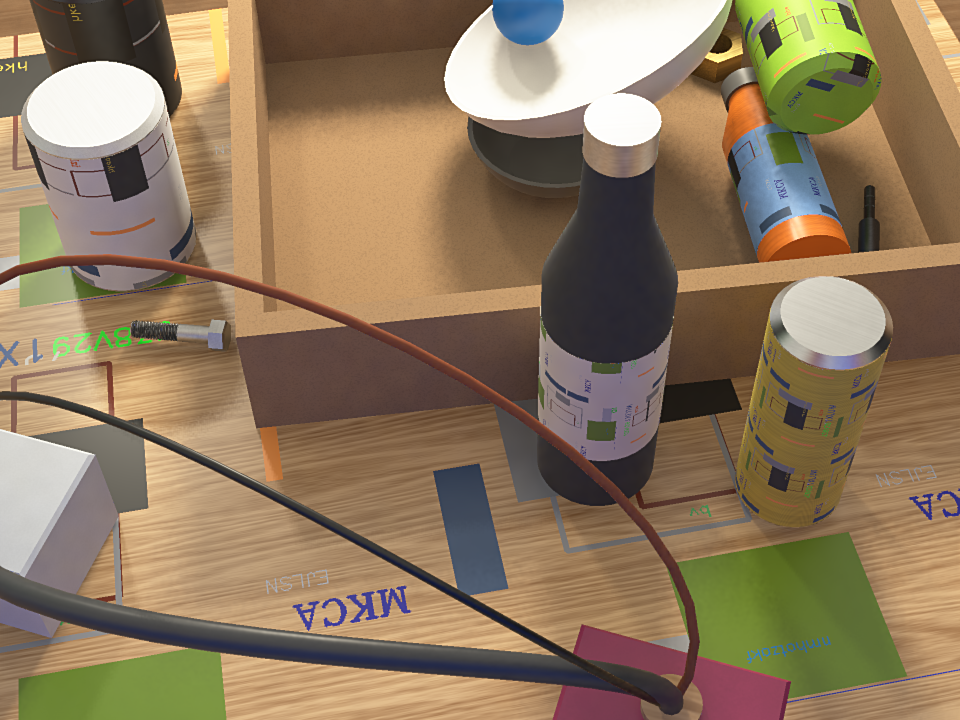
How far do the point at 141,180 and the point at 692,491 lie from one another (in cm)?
32.7

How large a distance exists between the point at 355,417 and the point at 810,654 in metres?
0.259

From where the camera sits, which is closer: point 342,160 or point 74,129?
point 74,129

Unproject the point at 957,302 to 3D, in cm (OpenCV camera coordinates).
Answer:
(24.6, -3.0, 76.2)

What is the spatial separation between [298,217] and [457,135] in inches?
4.51

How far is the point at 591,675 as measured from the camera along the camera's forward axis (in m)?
0.581

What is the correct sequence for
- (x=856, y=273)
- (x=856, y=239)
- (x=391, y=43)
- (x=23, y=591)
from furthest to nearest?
(x=391, y=43) > (x=856, y=239) > (x=856, y=273) > (x=23, y=591)

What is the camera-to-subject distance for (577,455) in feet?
1.922

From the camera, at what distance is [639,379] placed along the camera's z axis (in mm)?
665

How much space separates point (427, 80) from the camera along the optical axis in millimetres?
937

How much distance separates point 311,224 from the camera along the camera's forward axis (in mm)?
860

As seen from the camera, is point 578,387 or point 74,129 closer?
point 578,387

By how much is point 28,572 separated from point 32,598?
0.105 m

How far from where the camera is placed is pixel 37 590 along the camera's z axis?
56.0cm

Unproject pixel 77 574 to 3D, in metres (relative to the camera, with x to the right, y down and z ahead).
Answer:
(-0.192, 0.103, 0.708)

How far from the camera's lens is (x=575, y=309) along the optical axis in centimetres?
63.3

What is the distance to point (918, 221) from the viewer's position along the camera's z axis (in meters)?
0.855

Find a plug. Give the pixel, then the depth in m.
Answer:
(869, 224), 0.838 m
